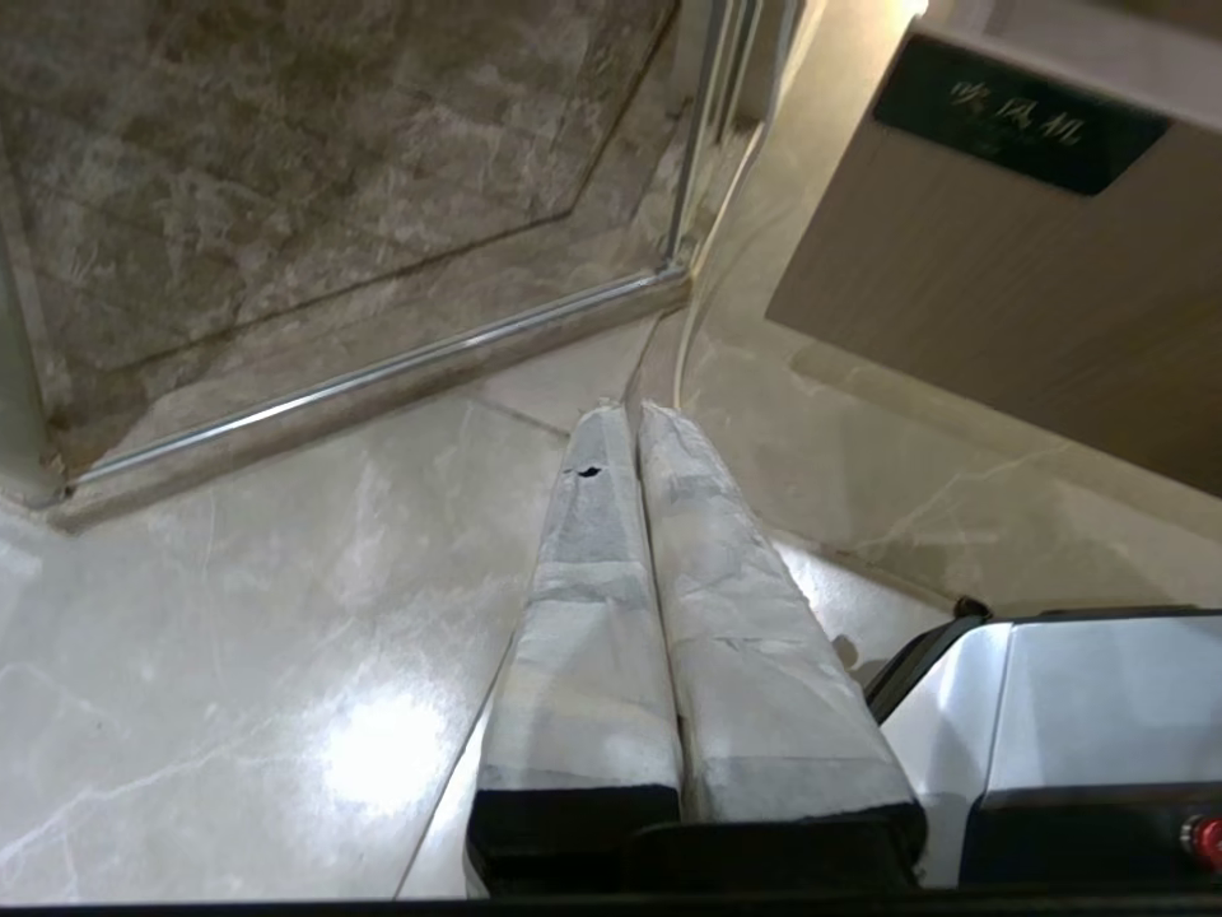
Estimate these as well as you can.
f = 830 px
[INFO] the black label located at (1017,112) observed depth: 30.1 centimeters
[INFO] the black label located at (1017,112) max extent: 9.4 centimeters
